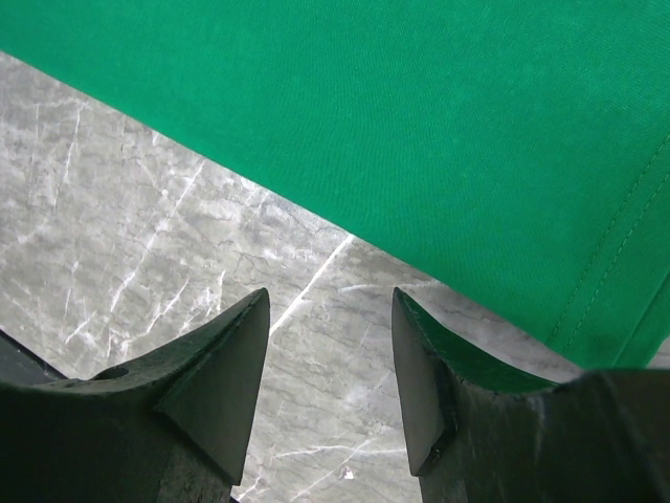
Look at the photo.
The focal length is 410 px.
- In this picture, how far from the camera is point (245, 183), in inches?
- 7.4 in.
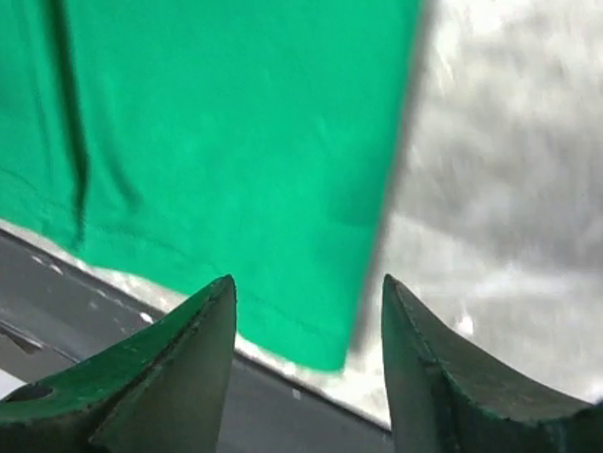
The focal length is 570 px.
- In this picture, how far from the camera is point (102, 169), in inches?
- 8.3 in.
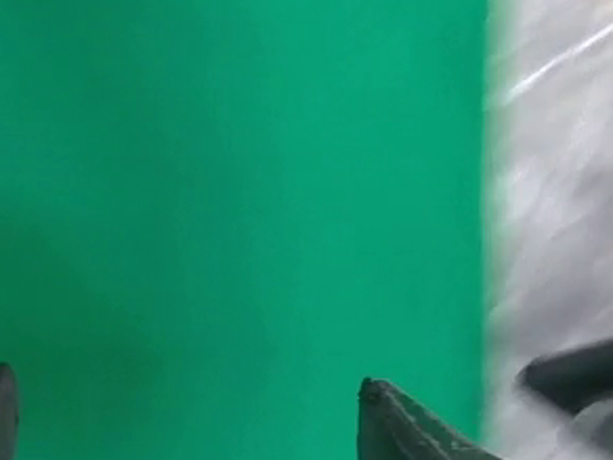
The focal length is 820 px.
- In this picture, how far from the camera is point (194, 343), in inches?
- 10.3 in.
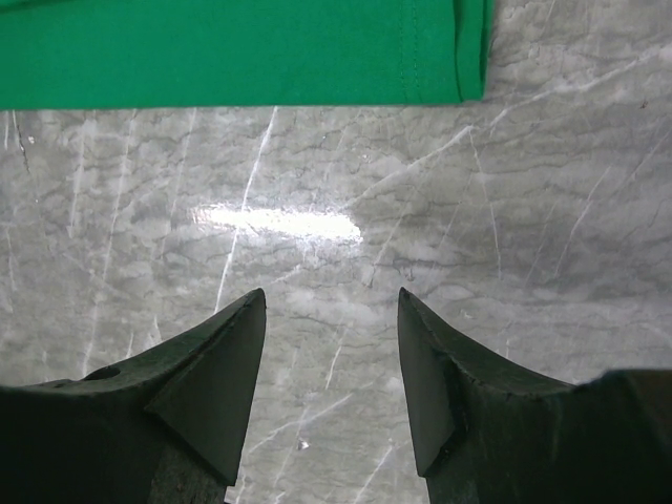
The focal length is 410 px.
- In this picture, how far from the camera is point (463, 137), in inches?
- 6.8 in.
